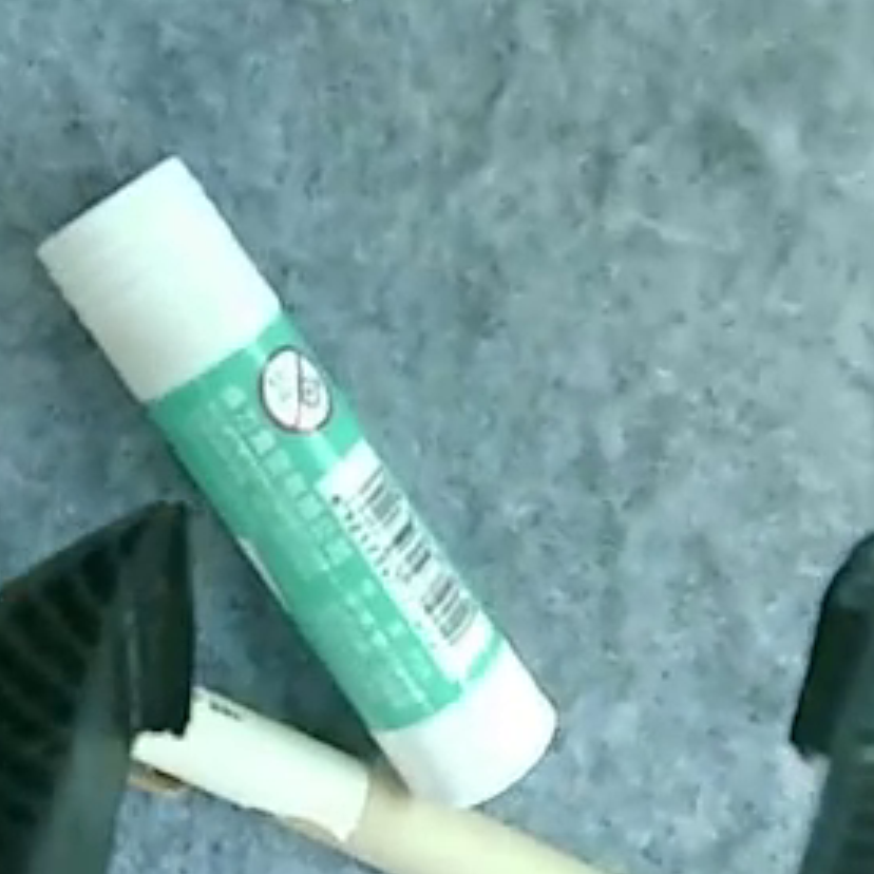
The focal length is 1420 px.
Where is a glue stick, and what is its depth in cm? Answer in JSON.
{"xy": [153, 270], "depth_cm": 15.5}
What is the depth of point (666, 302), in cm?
18.4
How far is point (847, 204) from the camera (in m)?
0.19
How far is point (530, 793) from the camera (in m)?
0.18
